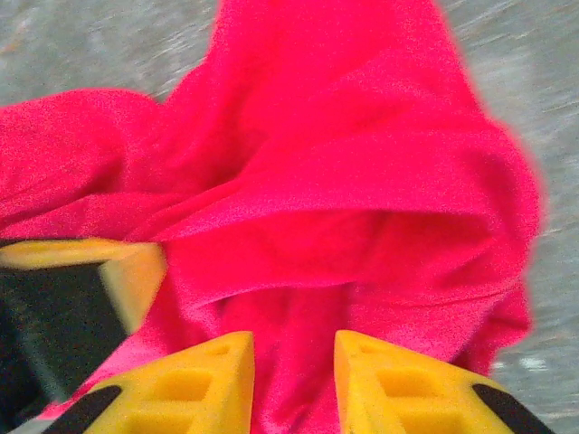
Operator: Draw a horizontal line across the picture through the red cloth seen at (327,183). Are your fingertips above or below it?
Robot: In the picture, the fingertips are below the red cloth seen at (327,183).
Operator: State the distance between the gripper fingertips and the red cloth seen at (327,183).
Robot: 74 mm from the fingertips.
